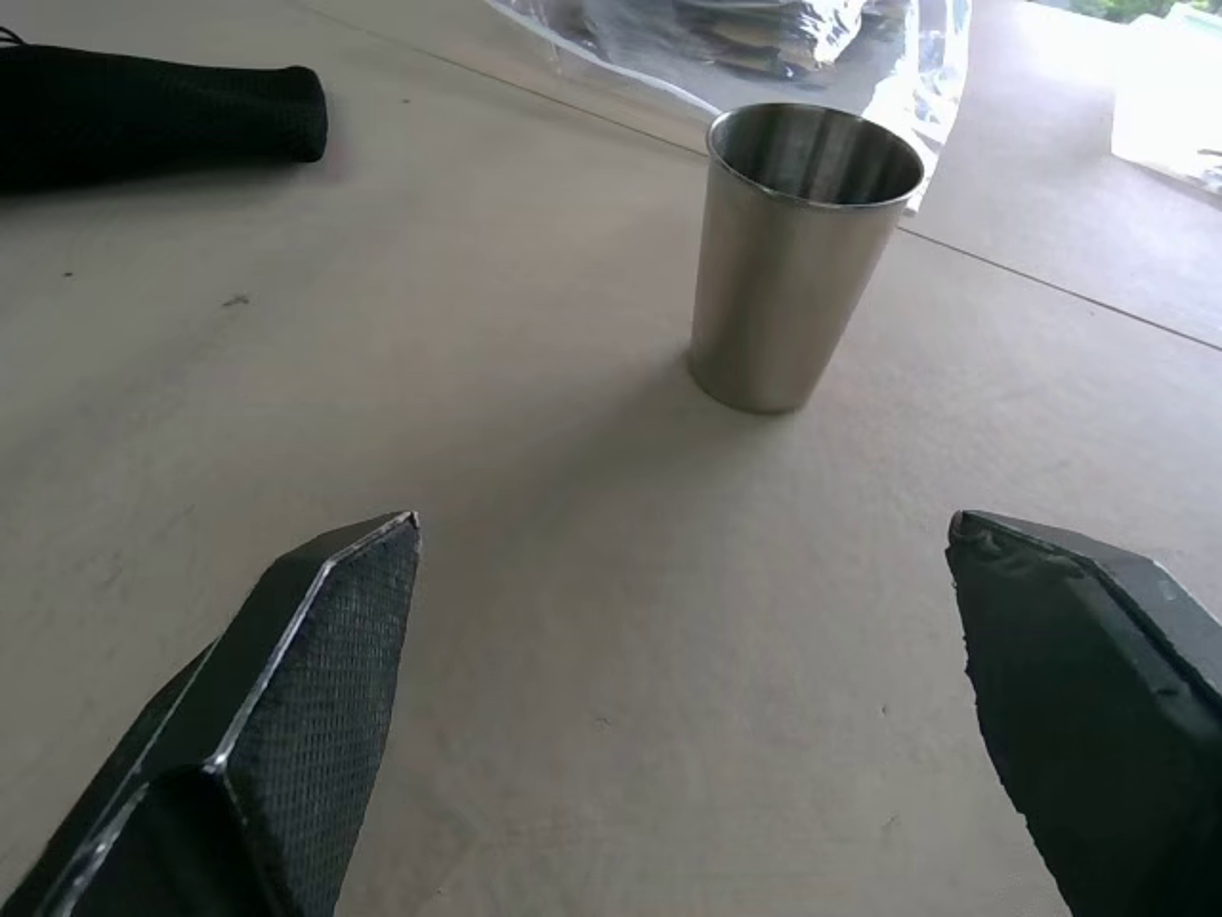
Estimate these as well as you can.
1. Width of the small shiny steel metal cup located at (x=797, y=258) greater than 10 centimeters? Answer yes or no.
No
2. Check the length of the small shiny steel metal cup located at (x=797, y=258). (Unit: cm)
Approximately 8.9 centimeters
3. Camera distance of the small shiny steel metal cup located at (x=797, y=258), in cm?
Approximately 19.8 centimeters
